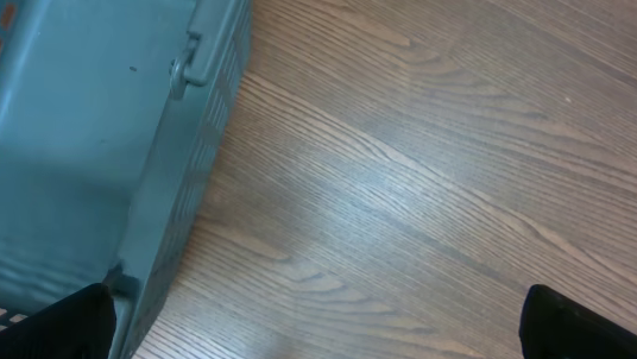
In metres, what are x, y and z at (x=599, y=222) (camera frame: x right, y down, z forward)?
(0.331, 0.051, 0.458)

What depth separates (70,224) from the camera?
0.400 m

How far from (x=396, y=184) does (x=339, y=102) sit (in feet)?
0.371

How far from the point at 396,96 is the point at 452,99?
6.6cm

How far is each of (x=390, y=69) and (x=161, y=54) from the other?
25.4 cm

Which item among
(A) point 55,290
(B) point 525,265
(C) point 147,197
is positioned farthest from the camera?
(B) point 525,265

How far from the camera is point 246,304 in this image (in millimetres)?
426

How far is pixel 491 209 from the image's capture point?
448 mm

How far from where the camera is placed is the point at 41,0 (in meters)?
0.398

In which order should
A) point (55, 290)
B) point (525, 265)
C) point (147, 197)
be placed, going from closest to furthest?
point (147, 197) < point (55, 290) < point (525, 265)

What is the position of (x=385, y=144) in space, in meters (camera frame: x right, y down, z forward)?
(0.076, -0.040, 0.440)

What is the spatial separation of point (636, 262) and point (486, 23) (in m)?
0.333

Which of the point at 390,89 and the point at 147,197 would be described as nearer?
the point at 147,197

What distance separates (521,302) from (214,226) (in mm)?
360

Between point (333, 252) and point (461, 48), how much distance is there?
280 millimetres

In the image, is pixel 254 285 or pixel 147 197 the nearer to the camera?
pixel 147 197

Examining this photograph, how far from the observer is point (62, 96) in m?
0.402

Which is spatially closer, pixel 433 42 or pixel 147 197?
pixel 147 197

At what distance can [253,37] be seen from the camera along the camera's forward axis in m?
0.432

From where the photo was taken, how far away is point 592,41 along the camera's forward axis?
1.515 ft

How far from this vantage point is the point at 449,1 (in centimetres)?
45.0

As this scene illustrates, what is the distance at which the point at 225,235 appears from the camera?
0.426 metres

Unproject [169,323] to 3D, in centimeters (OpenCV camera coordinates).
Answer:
(-16.3, 15.7, 41.9)
